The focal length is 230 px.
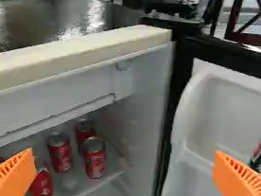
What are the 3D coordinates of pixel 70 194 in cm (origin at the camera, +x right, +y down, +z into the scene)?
(-14.9, 24.2, 55.0)

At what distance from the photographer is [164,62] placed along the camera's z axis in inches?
15.17

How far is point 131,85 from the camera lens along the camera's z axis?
0.488 meters

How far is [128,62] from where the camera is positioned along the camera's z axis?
449 millimetres

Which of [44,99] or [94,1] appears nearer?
[44,99]

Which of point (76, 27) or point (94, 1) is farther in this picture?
point (94, 1)

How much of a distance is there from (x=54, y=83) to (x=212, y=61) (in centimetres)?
24.7

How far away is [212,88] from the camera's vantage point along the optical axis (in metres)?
0.342

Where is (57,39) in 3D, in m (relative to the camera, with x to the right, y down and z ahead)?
(-0.100, -0.079, 0.308)

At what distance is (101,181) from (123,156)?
97 mm

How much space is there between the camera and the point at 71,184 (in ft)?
1.888

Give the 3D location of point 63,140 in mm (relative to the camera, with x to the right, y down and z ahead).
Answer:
(-169, 109, 567)

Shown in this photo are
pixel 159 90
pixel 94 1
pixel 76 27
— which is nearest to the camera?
pixel 76 27

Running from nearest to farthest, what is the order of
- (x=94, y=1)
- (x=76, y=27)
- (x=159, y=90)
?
(x=76, y=27) → (x=159, y=90) → (x=94, y=1)

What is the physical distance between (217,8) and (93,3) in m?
2.225

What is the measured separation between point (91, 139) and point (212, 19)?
7.584ft

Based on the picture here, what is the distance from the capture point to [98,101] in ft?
1.501

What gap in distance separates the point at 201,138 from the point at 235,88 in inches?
4.02

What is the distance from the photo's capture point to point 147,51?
0.346 meters

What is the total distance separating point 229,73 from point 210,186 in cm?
18.4

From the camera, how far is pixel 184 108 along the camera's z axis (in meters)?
0.334

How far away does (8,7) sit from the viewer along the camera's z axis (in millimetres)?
454

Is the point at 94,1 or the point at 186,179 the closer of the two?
the point at 186,179
